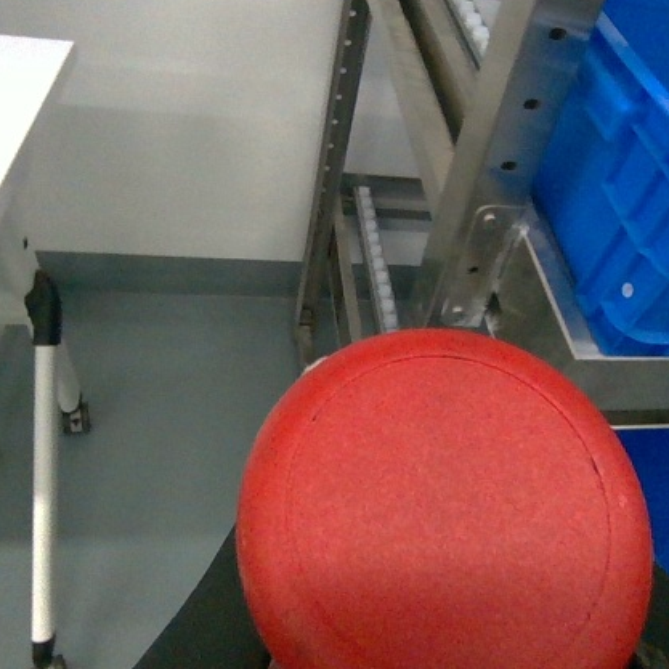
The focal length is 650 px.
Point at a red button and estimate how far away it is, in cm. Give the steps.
Pixel: (445, 507)
Edge pixels: (241, 499), (642, 499)
Apparent size = 642 - 241 = 401 px
Real size ≈ 4.0 cm
Depth = focal length × real size / apparent size = 650 × 4.0 / 401 = 6.5 cm
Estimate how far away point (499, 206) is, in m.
0.507
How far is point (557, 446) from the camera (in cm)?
6.3
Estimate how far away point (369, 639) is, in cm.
6.4
